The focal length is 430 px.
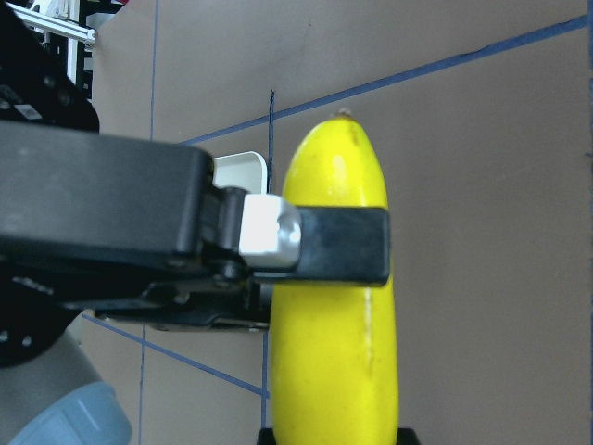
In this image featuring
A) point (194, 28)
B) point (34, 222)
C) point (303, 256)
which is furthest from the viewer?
point (194, 28)

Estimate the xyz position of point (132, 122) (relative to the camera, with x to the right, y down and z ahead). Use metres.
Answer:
(-0.387, -0.230, 1.002)

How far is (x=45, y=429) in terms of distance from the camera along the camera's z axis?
18.9cm

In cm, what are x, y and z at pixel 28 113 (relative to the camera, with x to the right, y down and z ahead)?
(-8.9, -3.5, 14.1)

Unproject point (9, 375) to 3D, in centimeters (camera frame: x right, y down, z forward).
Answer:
(-12.3, 6.6, 18.3)

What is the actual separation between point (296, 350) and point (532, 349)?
30.9cm

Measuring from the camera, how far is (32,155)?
88 mm

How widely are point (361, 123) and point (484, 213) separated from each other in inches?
7.15

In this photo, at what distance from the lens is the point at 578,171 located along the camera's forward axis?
34.2cm

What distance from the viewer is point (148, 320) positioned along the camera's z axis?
15.6cm

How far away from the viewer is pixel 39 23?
1.120m

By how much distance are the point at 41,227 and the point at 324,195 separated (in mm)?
81

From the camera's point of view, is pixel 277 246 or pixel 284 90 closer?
pixel 277 246

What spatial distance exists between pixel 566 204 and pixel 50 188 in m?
0.373

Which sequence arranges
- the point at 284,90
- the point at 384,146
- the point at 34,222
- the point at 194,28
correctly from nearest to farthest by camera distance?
the point at 34,222 → the point at 384,146 → the point at 284,90 → the point at 194,28

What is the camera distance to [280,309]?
140mm

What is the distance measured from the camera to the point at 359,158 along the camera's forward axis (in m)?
0.143

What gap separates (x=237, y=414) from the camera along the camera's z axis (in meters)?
0.652

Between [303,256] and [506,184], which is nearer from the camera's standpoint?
[303,256]

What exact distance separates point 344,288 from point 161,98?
2.837ft

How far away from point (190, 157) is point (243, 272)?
0.030 m

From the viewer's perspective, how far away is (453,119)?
421 mm
